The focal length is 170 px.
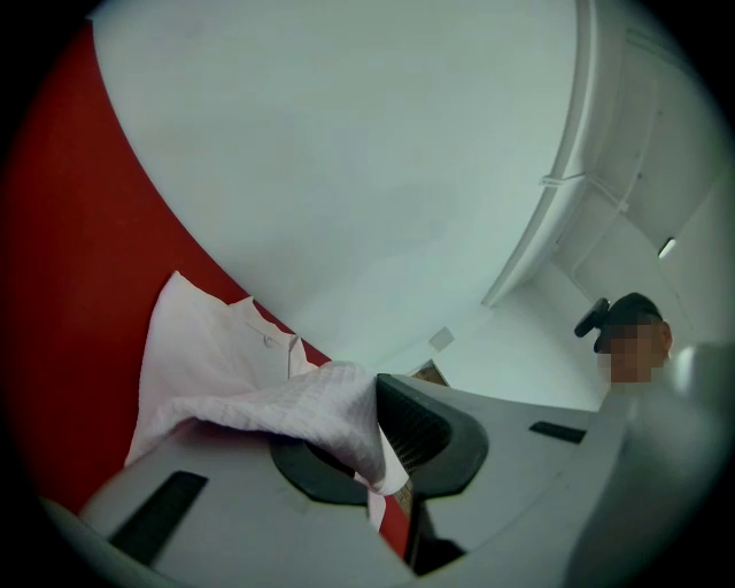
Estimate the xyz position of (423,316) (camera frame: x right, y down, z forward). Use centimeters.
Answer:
(30.4, 15.4, 99.2)

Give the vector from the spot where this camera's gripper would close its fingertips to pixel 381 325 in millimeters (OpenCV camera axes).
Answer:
(41, 113, 697)

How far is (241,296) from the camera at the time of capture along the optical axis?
310mm

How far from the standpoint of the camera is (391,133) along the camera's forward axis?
244 millimetres

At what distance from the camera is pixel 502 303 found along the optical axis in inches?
65.77

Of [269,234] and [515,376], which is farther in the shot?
[515,376]

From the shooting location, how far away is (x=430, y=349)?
1.513 meters

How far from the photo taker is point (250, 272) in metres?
0.313

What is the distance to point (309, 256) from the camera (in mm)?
359

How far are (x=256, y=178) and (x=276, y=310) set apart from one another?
31.5 centimetres

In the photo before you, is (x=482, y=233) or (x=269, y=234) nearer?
(x=269, y=234)

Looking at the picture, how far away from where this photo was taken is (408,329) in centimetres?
103.3

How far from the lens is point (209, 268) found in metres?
0.235

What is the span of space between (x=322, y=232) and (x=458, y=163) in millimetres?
367

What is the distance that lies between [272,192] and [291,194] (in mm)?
30

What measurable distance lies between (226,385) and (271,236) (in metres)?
0.250

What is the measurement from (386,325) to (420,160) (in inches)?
27.11

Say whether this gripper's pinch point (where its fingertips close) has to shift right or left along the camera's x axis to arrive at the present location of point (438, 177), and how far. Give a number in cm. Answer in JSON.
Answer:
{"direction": "right", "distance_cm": 14.8}

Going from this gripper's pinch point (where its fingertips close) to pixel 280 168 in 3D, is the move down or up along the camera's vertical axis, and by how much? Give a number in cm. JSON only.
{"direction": "up", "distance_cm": 24.1}

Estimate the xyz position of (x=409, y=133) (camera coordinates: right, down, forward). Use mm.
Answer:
(70, -291, 254)

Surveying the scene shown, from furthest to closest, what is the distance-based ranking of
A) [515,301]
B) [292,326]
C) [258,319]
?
1. [515,301]
2. [292,326]
3. [258,319]

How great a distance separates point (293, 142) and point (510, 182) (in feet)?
2.284

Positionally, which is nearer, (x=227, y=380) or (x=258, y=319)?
(x=227, y=380)

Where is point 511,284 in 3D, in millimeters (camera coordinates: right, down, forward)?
(1347, -58, 1407)

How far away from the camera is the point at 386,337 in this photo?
3.127 feet

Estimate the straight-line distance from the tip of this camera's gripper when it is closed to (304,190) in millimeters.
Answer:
294

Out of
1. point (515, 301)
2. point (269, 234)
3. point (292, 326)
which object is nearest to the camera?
point (269, 234)
